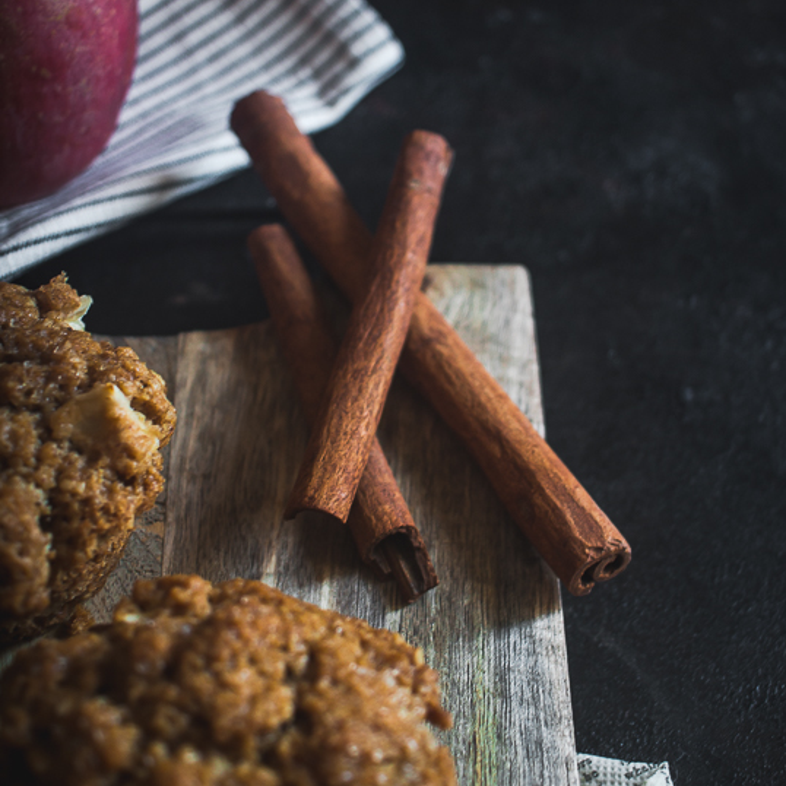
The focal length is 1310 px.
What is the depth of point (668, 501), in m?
0.305
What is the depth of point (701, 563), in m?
0.294
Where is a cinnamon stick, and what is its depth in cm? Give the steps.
Position in the image: (437, 360)
Opposite edges: (240, 101), (604, 579)
Size in the image = sqrt((604 - 240)**2 + (579 - 101)**2) = 601 px
True size ~ 13.0 cm
Depth = focal length * true size / size in the image = 1310 * 13.0 / 601 = 28.3 cm
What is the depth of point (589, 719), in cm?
27.1
